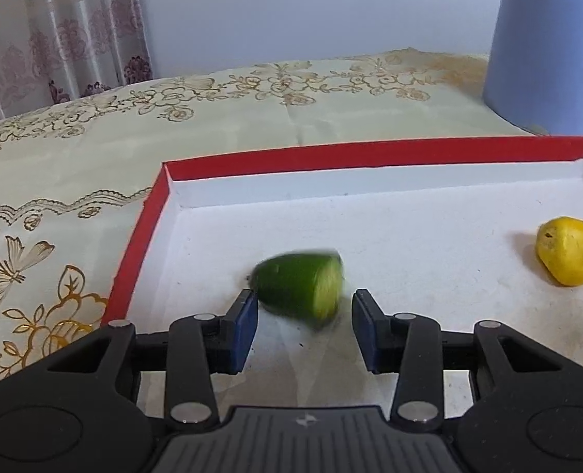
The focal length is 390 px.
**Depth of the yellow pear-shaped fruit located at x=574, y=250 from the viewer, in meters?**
That's 0.163 meters.

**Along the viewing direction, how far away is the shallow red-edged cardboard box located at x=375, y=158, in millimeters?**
That's 229 millimeters.

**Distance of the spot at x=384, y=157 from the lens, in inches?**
Estimated at 9.0 inches.

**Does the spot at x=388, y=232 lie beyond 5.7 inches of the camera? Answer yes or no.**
Yes.

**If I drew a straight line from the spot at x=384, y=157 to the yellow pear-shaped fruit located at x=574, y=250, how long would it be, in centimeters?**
Estimated: 12.6 centimeters.

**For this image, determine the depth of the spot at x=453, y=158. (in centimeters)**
About 23.0 centimeters from the camera.

